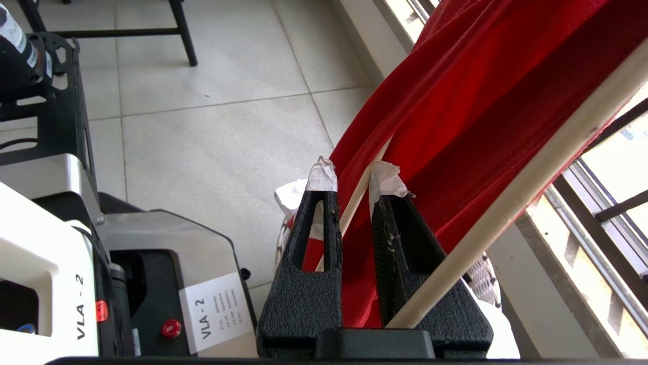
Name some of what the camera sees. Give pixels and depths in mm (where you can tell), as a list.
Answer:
- tiled floor (212, 142): 1019 mm
- wire (364, 183)

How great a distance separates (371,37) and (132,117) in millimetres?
860

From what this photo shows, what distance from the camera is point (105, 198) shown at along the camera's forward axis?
624 mm

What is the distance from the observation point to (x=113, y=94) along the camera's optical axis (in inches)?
41.76

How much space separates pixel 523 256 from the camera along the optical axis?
0.758 m

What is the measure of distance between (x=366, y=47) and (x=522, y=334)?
105.3 cm

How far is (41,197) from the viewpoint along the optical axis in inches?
13.93

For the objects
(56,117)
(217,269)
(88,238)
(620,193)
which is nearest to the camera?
(88,238)

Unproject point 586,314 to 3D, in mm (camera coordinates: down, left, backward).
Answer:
(257, -505, -627)

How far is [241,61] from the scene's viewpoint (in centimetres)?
122.7

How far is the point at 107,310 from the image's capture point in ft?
1.112

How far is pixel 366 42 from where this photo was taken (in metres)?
1.250

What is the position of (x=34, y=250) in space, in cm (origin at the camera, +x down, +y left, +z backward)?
(5.6, 23.6, -26.2)

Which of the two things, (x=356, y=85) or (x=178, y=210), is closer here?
(x=178, y=210)

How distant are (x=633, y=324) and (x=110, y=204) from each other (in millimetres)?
1023

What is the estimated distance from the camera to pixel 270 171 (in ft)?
3.263

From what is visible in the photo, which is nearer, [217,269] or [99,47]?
[217,269]

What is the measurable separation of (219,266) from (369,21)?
3.330ft
